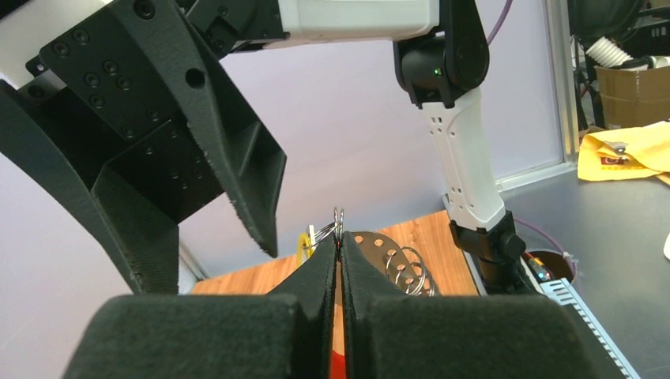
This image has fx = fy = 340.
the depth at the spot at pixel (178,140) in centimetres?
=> around 17.6 cm
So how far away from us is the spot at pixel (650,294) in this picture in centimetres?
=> around 45.6 cm
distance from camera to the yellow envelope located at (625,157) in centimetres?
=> around 67.4 cm
